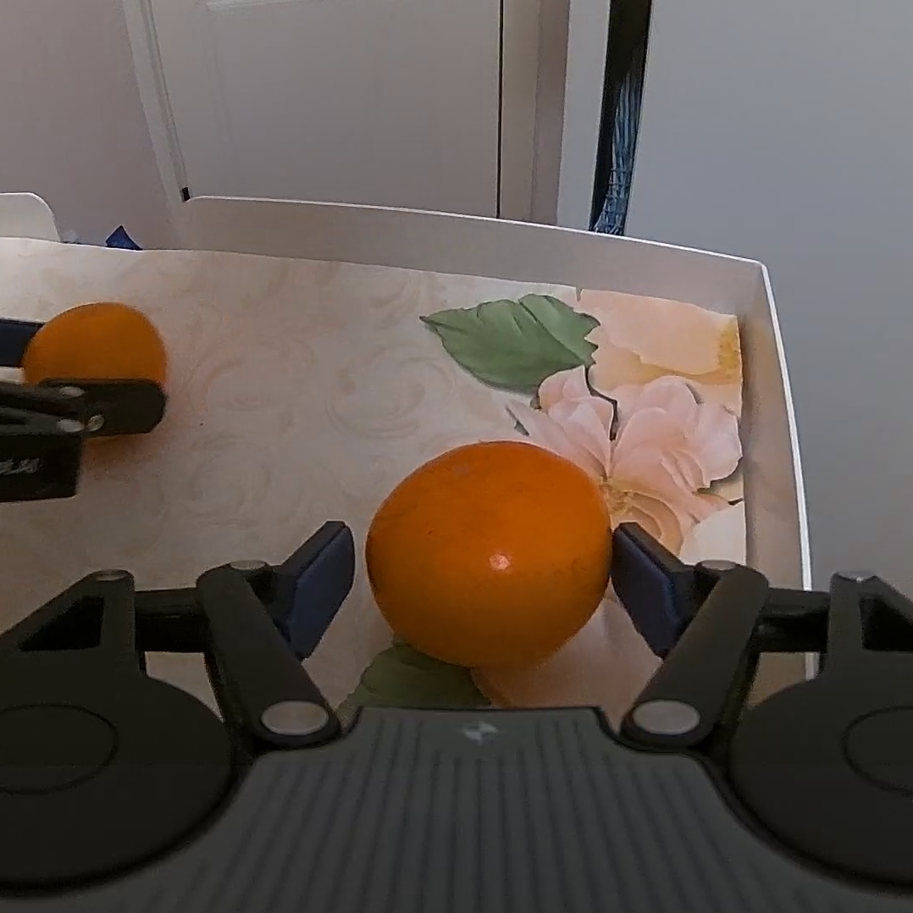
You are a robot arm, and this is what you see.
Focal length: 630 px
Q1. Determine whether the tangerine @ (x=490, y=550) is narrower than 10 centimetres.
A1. Yes

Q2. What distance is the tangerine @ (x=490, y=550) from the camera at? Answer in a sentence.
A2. That's 11.7 centimetres.

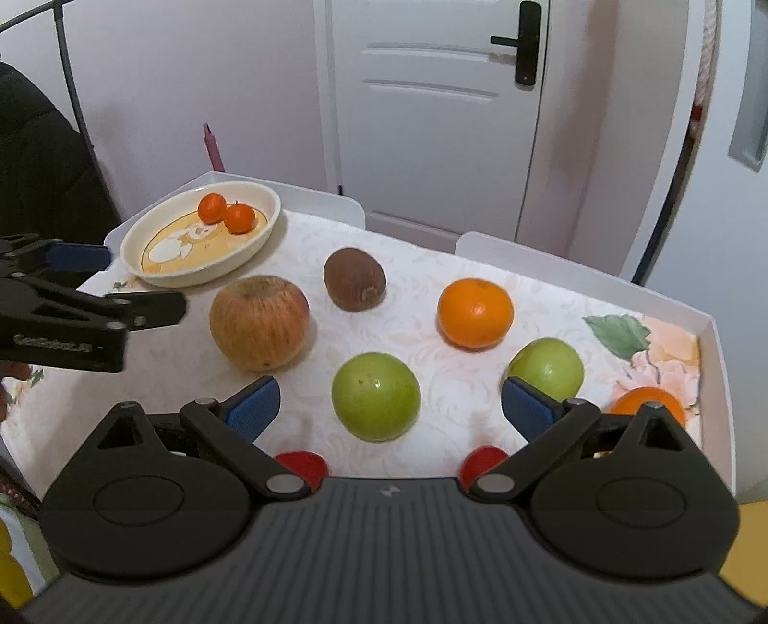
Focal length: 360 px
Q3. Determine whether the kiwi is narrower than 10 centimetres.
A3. Yes

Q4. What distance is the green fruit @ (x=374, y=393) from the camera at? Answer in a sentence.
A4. That's 19.3 centimetres.

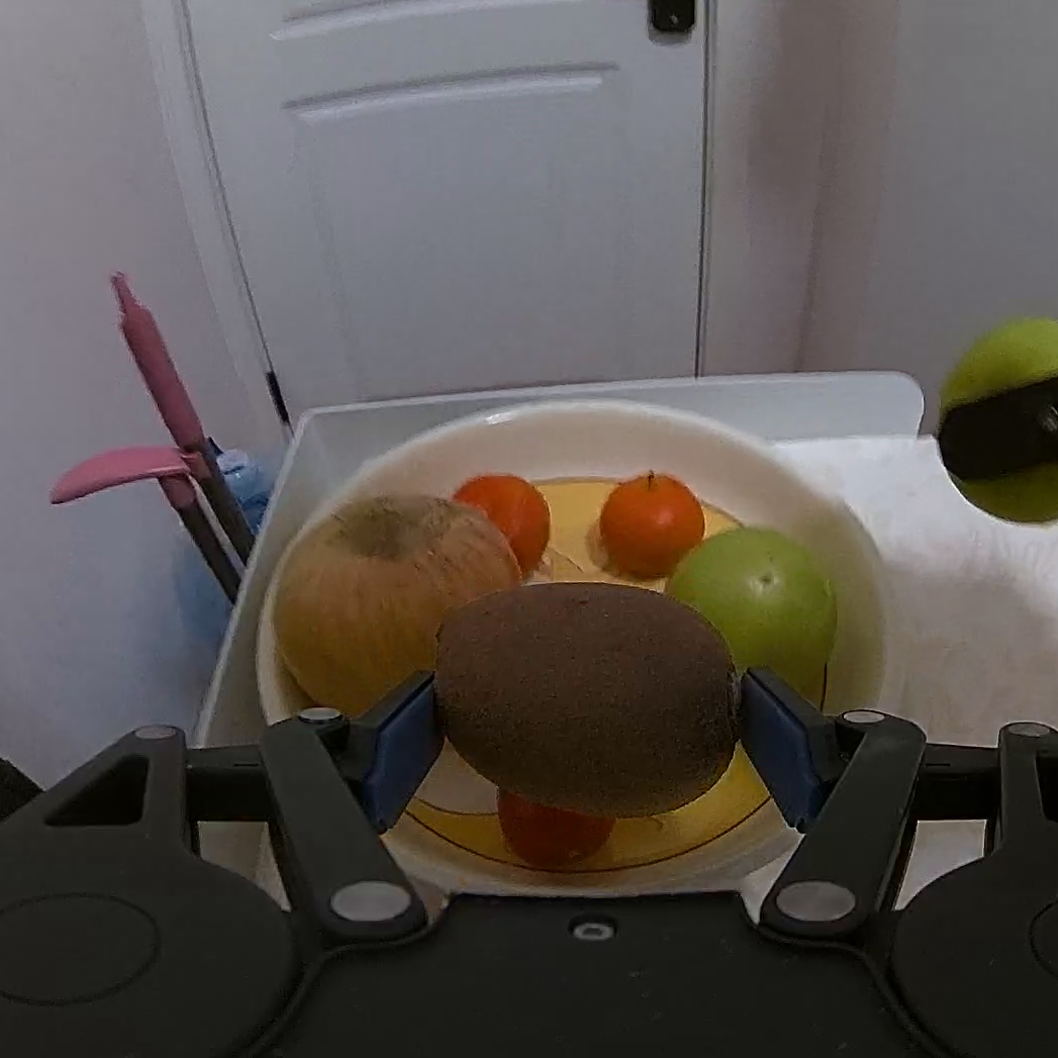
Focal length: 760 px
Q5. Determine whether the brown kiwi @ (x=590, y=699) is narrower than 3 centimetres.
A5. No

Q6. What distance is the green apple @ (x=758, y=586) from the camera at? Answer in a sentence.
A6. That's 20.4 centimetres.

